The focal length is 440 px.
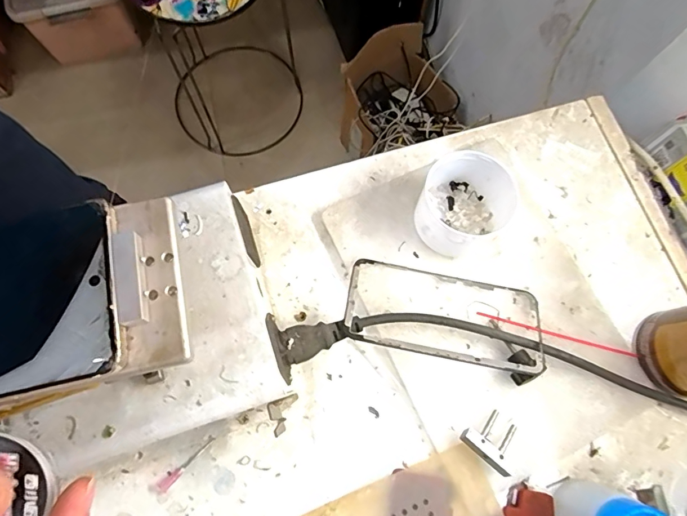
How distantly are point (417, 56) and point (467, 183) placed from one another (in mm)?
843

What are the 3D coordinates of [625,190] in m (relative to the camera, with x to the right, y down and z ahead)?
(0.235, -0.056, 0.365)

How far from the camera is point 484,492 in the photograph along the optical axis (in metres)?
0.295

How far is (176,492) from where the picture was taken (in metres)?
0.298

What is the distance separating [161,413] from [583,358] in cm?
28.2

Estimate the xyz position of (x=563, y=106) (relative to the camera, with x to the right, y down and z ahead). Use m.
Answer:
(0.192, -0.132, 0.381)

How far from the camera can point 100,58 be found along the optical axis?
1199 mm

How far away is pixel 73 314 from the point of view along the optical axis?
0.564ft

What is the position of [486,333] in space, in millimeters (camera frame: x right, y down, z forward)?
(103, 55, 316)

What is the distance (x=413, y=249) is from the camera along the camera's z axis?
34.0 centimetres

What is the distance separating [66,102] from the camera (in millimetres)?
1257

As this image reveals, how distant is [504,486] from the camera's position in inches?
11.91

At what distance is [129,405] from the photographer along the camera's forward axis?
0.234 metres

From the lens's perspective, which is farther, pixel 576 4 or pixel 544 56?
pixel 544 56

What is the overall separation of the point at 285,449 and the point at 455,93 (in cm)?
94.6

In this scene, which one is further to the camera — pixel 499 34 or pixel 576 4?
pixel 499 34

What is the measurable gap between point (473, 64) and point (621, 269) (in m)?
0.776

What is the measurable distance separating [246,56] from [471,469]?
1.254 metres

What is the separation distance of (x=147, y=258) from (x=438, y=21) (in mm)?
1120

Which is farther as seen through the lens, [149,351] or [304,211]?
[304,211]

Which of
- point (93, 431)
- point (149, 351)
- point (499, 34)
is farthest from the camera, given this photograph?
point (499, 34)

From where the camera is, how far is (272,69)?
4.109ft

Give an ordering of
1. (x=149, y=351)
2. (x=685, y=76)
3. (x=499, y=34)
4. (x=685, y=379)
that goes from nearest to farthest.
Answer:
(x=149, y=351)
(x=685, y=379)
(x=685, y=76)
(x=499, y=34)
